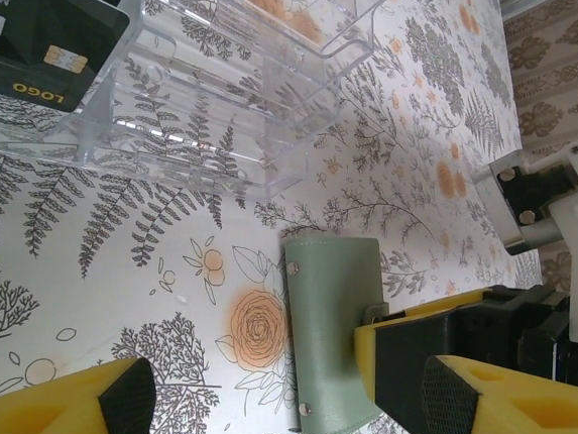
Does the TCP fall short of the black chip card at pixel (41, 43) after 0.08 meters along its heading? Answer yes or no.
no

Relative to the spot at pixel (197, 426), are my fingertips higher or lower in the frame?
higher

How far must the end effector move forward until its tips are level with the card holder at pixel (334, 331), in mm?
97

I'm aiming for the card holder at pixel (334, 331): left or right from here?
right

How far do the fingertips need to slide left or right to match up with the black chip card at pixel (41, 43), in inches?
left: 2.9

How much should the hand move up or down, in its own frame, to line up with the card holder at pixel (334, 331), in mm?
down: 69

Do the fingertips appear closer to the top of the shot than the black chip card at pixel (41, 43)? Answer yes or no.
no

